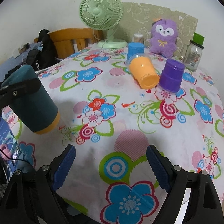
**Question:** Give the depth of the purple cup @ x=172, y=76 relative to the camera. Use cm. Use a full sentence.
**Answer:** In this image, the depth of the purple cup @ x=172, y=76 is roughly 22.3 centimetres.

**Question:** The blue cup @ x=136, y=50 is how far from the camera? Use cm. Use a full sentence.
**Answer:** Measured from the camera, the blue cup @ x=136, y=50 is 28.3 centimetres away.

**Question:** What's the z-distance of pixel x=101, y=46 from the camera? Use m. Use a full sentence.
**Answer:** From the lens, pixel x=101, y=46 is about 0.481 metres away.

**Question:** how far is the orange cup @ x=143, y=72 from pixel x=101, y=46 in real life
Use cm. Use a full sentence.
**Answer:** The vector from pixel x=101, y=46 to the orange cup @ x=143, y=72 has a length of 37.4 centimetres.

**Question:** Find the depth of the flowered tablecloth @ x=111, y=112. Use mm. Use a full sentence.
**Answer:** The depth of the flowered tablecloth @ x=111, y=112 is 220 millimetres.

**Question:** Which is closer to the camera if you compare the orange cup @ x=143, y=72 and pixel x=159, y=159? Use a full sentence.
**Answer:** Between the orange cup @ x=143, y=72 and pixel x=159, y=159, the one more in the foreground is pixel x=159, y=159.

